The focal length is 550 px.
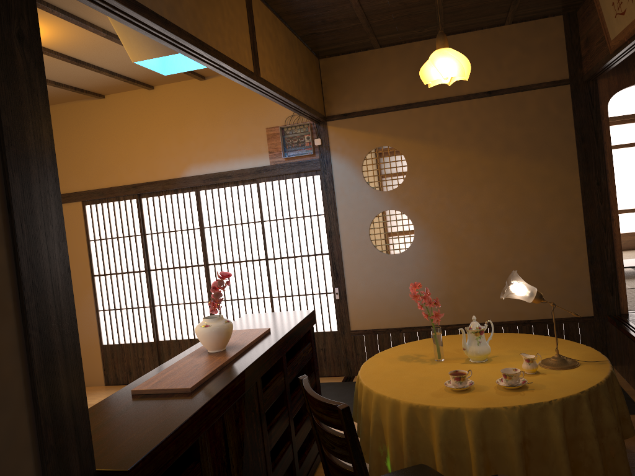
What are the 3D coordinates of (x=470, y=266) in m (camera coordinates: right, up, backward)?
(1.38, -0.40, -4.96)

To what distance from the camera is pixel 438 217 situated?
501cm

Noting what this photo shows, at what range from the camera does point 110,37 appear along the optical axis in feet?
13.0

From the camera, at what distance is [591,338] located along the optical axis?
4.75 m

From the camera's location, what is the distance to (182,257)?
7.94m

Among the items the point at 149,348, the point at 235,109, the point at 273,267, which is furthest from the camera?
the point at 273,267

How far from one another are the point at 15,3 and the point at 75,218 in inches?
190

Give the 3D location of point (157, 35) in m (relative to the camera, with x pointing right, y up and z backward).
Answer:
(-0.68, 0.80, -2.34)

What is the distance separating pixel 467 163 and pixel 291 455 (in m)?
3.04

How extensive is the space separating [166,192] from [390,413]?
3.80 m

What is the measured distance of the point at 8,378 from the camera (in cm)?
132

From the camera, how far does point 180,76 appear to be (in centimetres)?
534

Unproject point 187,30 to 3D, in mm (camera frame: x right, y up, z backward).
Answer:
(-585, 866, -2477)

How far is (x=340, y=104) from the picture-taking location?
5164mm

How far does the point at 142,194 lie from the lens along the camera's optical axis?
575 cm

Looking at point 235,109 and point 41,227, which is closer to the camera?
point 41,227

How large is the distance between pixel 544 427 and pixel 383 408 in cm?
73

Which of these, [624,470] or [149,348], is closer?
[624,470]

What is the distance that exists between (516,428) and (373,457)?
75 centimetres

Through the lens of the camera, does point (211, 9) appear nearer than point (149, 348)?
Yes

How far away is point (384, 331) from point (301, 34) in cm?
276

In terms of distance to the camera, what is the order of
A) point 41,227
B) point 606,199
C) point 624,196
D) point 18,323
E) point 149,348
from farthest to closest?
point 624,196, point 149,348, point 606,199, point 41,227, point 18,323

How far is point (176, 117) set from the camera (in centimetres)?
556
